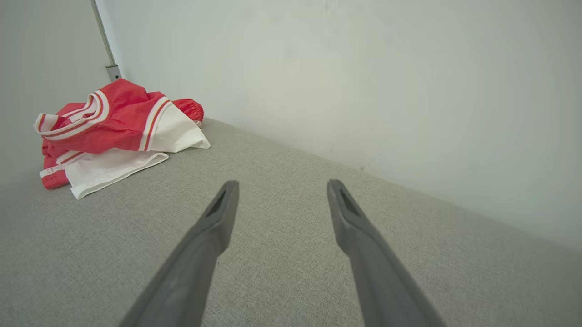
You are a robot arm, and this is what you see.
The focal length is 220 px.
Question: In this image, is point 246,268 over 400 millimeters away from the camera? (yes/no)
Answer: no

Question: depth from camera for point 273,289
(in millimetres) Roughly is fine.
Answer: 198 millimeters

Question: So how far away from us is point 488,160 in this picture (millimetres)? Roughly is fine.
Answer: 400 millimeters

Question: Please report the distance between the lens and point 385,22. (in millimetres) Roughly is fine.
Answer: 391 millimeters

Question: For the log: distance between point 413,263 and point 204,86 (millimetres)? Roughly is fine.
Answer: 715 millimeters

